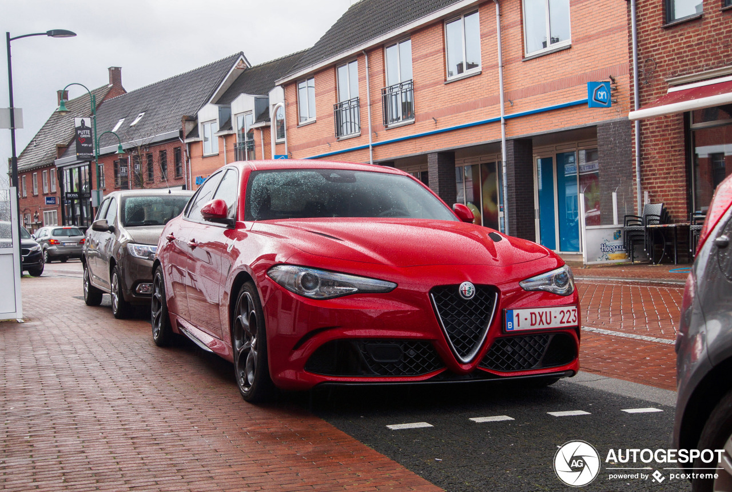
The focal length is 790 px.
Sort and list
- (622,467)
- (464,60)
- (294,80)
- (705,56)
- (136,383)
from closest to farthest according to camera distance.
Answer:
(622,467) < (136,383) < (705,56) < (464,60) < (294,80)

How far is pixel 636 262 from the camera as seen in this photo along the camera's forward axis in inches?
639

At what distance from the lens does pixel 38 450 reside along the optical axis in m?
4.09

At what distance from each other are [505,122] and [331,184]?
1464 cm

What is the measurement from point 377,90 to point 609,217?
10568mm

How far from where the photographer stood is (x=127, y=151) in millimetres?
49031

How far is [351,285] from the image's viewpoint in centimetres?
445

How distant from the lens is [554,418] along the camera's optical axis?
4527 mm

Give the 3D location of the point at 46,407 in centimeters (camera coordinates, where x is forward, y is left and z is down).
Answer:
(510, 205, 104)

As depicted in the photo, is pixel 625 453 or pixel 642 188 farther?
pixel 642 188

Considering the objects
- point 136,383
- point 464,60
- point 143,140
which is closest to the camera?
point 136,383

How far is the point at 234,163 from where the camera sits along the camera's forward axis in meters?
6.46

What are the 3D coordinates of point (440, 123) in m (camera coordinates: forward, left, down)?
(22.36, -2.09, -3.46)

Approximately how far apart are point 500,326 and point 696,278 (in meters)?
2.05

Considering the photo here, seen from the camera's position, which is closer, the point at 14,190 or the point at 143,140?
the point at 14,190

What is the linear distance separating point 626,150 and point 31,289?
13.0 m

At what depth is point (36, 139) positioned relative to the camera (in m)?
67.8

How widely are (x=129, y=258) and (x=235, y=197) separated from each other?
14.2 feet

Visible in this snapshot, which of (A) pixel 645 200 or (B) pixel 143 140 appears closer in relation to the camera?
(A) pixel 645 200

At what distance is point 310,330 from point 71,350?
3966mm

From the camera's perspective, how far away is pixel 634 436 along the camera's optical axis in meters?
4.10

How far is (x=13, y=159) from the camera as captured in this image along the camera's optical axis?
21.9 meters

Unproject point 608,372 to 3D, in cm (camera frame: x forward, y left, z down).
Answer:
(595, -182, 95)
